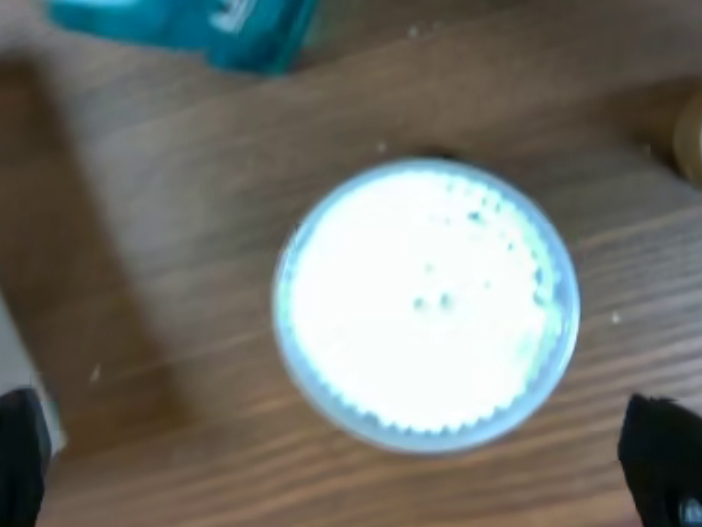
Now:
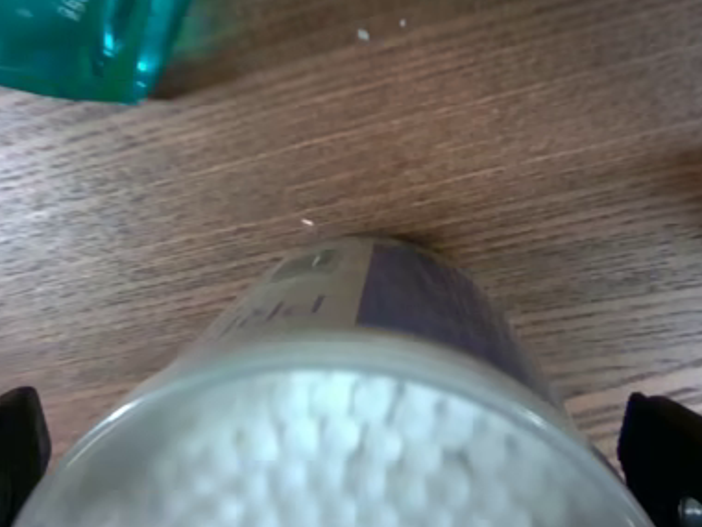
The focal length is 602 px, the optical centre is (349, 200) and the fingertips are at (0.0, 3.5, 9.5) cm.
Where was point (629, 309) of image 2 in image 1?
[576, 194]
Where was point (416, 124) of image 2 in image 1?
[445, 85]
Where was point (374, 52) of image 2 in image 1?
[419, 42]
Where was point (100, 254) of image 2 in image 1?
[250, 172]
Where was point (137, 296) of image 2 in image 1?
[275, 198]
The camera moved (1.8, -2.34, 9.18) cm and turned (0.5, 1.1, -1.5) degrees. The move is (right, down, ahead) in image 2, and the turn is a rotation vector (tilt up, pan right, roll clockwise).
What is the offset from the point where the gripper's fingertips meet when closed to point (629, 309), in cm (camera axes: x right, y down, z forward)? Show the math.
Same point in image 1: (576, 194)
Lens distortion: small
Without the rotation = (576, 194) rotated by (-0.5, -1.1, 1.5) degrees = (563, 205)
Disparity in y = 205 - 309 = -104 px
Pixels from centre = 205 - 200 = 5 px
Depth = (focal length · move down - pixels from centre · move ahead) / disparity = (602 · (-2.34) - 5 · 9.18) / (-104) = (-1408.68 - 45.9) / (-104) = -1454.58 / (-104) = 14.0 cm
Right of the camera = (x - centre x) · depth / focal length = (629 - 349) · 14.0 / 602 = 6.5 cm
Down from the camera = (y - centre y) · depth / focal length = (309 - 200) · 14.0 / 602 = 2.5 cm
Offset = (right, down, depth) - fingertips = (6.5, 2.5, 14.0) - (0.0, 3.5, 9.5) = (6.5, -1.0, 4.5) cm
If I closed now, would that point be between the fingertips? no
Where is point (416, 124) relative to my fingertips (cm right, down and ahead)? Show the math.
Same point in image 1: (445, 85)
Lens distortion: small
Without the rotation = (445, 85) rotated by (-0.5, -1.1, 1.5) degrees = (436, 93)
Disparity in y = 93 - 124 = -31 px
Pixels from centre = 93 - 200 = -107 px
Depth = (focal length · move down - pixels from centre · move ahead) / disparity = (602 · (-2.34) - (-107) · 9.18) / (-31) = (-1408.68 - (-982.26)) / (-31) = -426.42 / (-31) = 13.8 cm
Right of the camera = (x - centre x) · depth / focal length = (416 - 349) · 13.8 / 602 = 1.5 cm
Down from the camera = (y - centre y) · depth / focal length = (124 - 200) · 13.8 / 602 = -1.7 cm
Offset = (right, down, depth) - fingertips = (1.5, -1.7, 13.8) - (0.0, 3.5, 9.5) = (1.5, -5.2, 4.3) cm
If I closed now, would that point be between the fingertips? no
